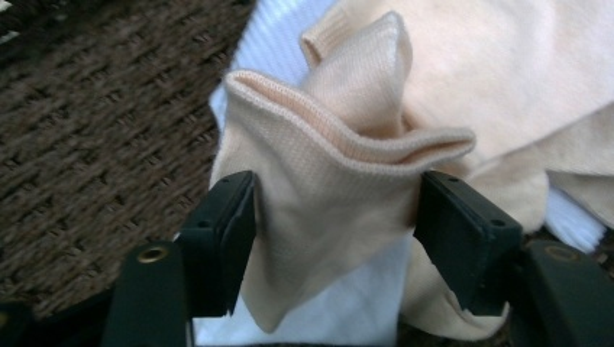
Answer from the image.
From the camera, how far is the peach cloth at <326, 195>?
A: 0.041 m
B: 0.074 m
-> B
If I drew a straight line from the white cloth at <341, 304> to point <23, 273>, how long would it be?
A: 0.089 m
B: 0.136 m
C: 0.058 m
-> B
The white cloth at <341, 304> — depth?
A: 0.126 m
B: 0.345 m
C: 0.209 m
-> A
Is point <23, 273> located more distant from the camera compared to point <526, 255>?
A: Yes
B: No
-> A
